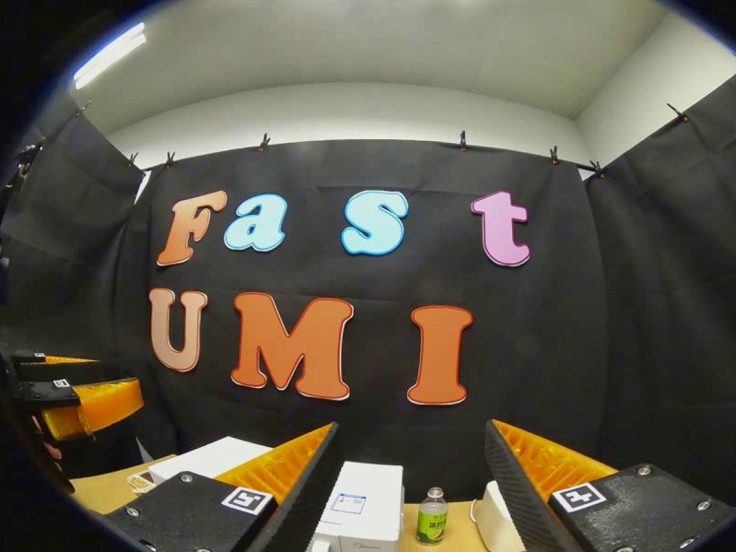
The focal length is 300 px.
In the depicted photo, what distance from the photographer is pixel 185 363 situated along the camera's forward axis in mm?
731

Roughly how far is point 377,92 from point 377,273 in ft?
5.101

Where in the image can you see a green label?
(428,523)

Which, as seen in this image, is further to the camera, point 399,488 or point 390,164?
point 390,164

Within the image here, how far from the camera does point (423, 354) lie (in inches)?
27.68

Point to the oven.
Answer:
(360, 532)

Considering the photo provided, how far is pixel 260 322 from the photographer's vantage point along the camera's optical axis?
0.759 m

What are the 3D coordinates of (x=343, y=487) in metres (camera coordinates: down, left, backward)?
(0.412, 0.062, -0.380)

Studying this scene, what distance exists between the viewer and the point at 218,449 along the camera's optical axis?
0.466 meters

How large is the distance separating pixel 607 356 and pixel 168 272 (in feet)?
4.645

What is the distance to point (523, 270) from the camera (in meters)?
0.737

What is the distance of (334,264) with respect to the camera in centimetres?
79.8

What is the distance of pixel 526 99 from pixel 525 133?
1.410 feet

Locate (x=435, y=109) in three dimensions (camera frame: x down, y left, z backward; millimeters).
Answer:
(-1168, -361, -1480)

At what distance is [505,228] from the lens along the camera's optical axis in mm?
777

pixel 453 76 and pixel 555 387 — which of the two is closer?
pixel 555 387

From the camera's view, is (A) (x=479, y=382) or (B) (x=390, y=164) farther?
(B) (x=390, y=164)

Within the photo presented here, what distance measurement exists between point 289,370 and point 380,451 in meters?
0.344

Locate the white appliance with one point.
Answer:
[497,526]

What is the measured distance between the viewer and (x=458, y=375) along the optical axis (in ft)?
2.224
